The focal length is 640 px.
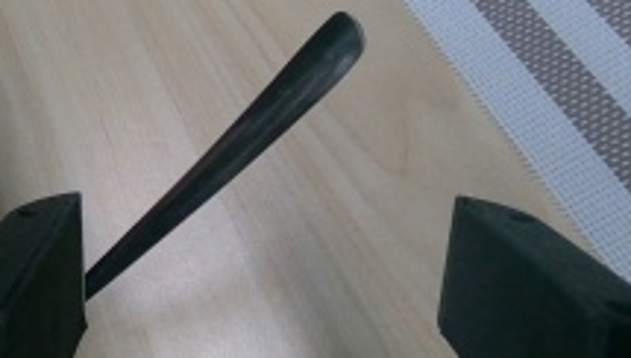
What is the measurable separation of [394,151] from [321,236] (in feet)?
0.101

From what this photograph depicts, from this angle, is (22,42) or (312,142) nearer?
(312,142)

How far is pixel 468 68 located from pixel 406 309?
68mm

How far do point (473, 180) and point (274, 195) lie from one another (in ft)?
0.175

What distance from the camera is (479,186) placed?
0.175 meters

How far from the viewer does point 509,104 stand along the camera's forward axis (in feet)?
0.592

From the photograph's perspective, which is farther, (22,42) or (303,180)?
(22,42)

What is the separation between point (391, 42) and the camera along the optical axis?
0.193m

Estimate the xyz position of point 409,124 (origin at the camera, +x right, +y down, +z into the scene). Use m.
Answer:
(0.025, -0.015, 0.184)

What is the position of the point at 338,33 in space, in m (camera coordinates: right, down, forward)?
(0.003, -0.021, 0.096)

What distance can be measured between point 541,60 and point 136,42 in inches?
4.87

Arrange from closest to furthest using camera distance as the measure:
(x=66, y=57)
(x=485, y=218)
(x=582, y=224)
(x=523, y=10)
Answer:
(x=485, y=218) → (x=582, y=224) → (x=523, y=10) → (x=66, y=57)

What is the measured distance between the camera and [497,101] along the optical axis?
18.1cm

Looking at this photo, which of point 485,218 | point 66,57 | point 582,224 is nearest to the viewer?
point 485,218

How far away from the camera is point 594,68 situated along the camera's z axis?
0.179 metres

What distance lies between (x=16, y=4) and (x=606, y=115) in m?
0.199

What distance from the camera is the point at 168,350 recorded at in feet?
0.575

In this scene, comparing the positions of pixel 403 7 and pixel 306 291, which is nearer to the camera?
pixel 306 291

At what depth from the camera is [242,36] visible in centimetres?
20.3

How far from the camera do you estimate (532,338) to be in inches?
3.28

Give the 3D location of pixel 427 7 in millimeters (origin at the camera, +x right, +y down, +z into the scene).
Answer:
(31, -50, 194)

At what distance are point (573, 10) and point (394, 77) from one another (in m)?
0.049

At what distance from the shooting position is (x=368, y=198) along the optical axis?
17.9 cm
